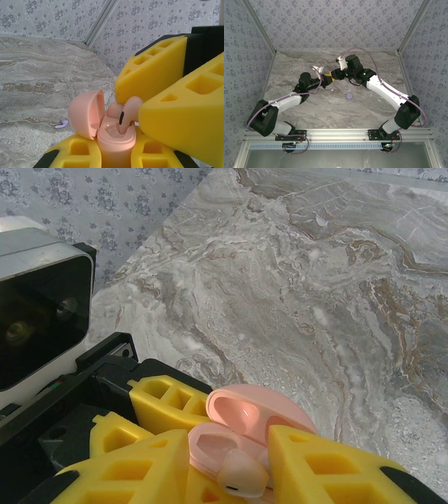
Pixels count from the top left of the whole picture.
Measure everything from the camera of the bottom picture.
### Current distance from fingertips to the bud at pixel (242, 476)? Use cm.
1.4 cm.

